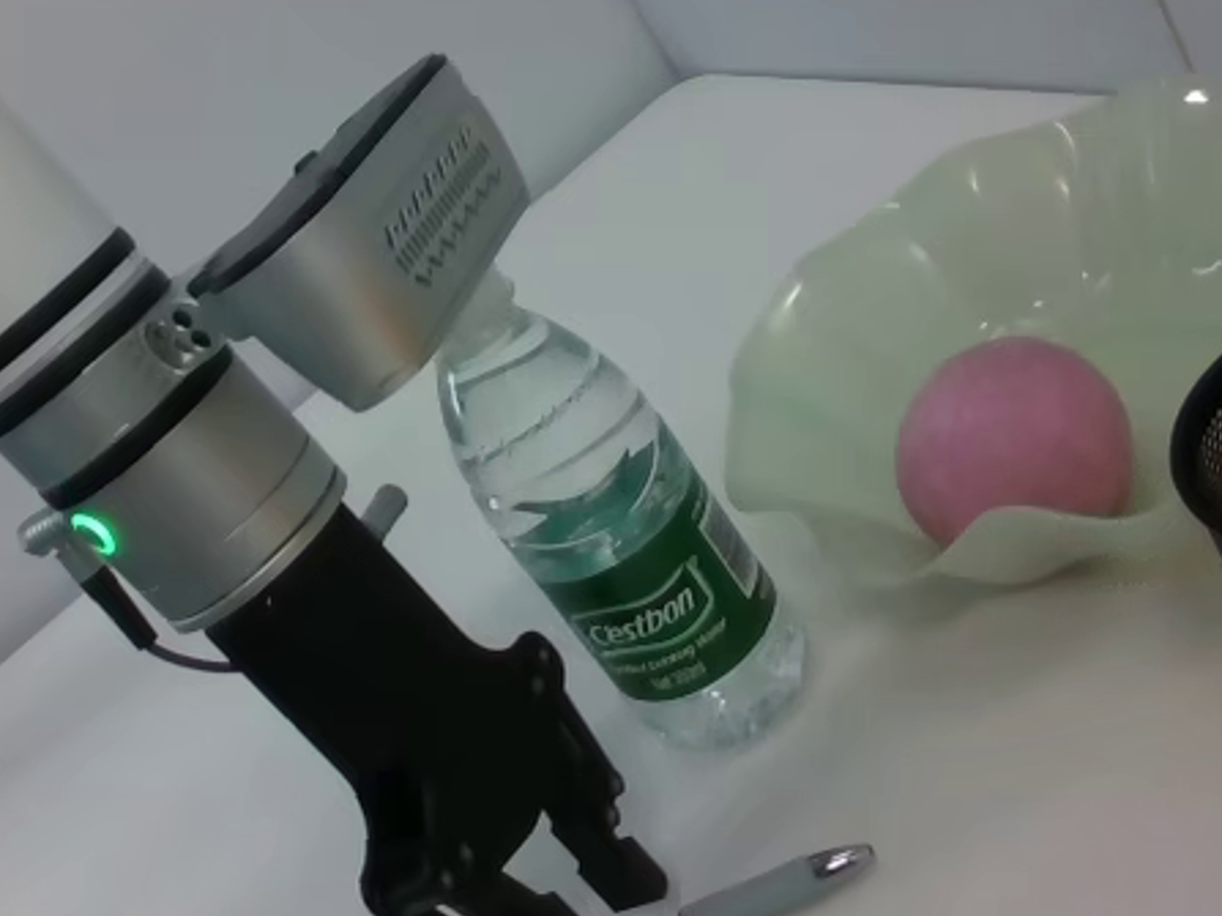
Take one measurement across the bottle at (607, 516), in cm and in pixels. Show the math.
True size: about 5.6 cm
Edge pixels: (533, 575), (685, 455)
Size in pixels = sqrt((685 - 533)^2 + (575 - 455)^2) = 194 px
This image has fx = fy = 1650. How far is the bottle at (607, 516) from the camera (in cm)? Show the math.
Depth = focal length * true size / size in pixels = 1650 * 5.6 / 194 = 47.6 cm
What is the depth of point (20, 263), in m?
0.375
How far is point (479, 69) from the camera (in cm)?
93.9
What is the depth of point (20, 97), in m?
0.842
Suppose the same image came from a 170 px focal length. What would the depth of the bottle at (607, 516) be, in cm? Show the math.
Depth = focal length * true size / size in pixels = 170 * 5.6 / 194 = 4.9 cm
